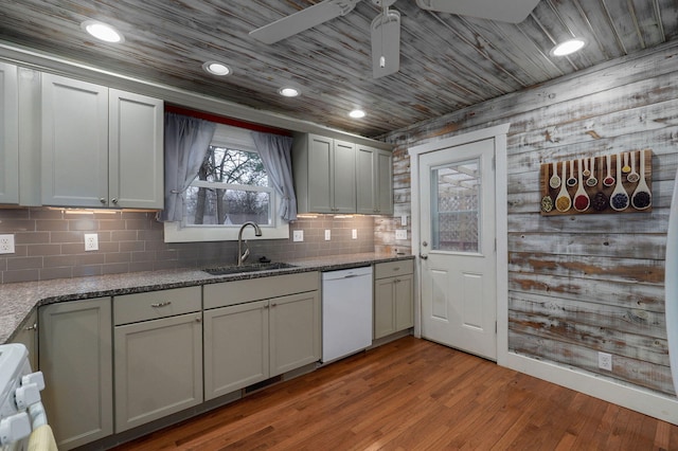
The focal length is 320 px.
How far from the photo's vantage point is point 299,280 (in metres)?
2.64

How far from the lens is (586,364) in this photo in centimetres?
241

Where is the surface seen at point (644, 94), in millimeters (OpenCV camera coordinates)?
(2077, -889, 2152)

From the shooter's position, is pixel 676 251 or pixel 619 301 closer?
pixel 676 251

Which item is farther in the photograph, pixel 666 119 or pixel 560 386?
pixel 560 386

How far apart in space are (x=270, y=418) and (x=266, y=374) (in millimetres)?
351

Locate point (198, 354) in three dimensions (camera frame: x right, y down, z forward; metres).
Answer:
(-0.94, 0.86, 2.12)

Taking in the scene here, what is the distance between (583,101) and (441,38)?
4.32ft

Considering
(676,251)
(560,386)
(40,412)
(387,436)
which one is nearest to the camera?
(676,251)

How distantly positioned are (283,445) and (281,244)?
5.89 feet

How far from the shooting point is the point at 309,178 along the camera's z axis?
3168mm

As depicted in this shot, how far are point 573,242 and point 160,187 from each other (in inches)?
123

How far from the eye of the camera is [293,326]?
8.54 feet

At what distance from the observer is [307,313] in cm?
269

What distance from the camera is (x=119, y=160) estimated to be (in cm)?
211

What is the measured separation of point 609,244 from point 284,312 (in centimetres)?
247

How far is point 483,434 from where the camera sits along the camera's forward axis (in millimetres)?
1962

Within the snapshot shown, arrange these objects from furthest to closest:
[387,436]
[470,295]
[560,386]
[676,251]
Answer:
[470,295], [560,386], [387,436], [676,251]

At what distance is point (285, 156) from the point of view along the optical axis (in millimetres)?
3223

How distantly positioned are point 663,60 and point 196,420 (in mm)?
3911

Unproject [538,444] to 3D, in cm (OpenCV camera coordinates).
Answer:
(118, 129, 187)

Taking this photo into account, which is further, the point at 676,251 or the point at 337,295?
the point at 337,295

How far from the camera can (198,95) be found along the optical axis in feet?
8.22
